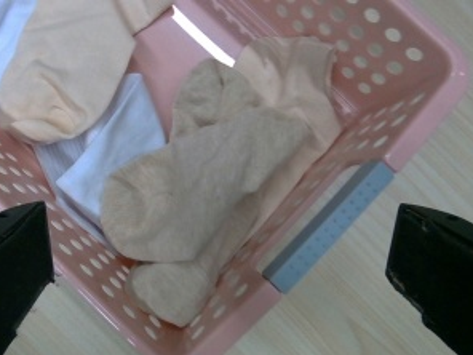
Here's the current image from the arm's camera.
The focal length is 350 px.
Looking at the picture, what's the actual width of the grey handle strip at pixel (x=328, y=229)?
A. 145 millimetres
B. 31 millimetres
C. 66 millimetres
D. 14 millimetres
D. 14 millimetres
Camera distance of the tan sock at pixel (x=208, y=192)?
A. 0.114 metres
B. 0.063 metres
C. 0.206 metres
C. 0.206 metres
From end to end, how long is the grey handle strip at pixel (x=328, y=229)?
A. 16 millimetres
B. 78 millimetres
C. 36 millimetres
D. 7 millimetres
B. 78 millimetres
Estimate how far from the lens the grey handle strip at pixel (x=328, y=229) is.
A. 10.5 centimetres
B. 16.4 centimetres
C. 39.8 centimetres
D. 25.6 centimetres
B. 16.4 centimetres
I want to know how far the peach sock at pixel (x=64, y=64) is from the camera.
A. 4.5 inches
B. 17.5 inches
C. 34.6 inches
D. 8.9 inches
D. 8.9 inches
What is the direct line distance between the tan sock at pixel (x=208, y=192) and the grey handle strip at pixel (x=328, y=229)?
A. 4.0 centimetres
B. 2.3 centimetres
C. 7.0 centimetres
C. 7.0 centimetres
